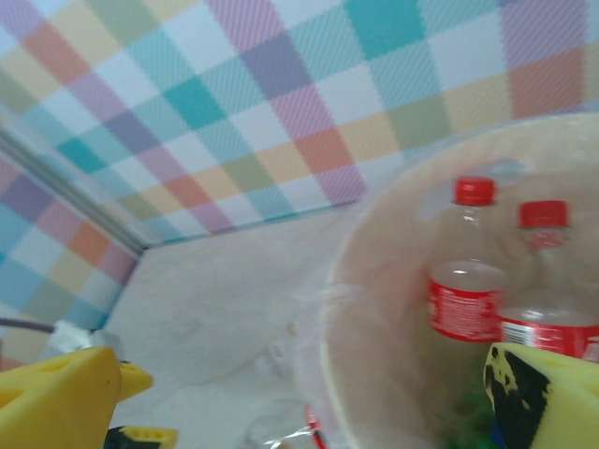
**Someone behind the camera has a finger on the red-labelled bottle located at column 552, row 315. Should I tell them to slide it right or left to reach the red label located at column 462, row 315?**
left

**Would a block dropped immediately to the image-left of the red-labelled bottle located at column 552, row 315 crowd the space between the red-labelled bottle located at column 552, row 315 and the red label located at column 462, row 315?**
yes

